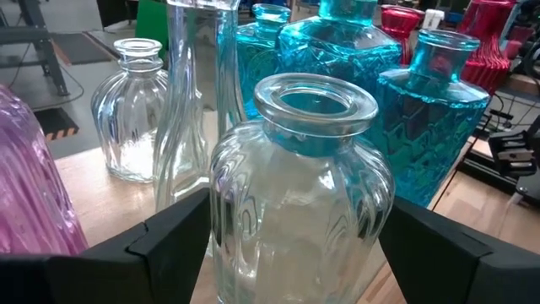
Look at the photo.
1. Estimate how much forward motion is left before the fingertips draw level with the red vase near column 400, row 18.
About 161 mm
2. Sideways adjustment for the red vase near column 400, row 18?
99 mm to the right
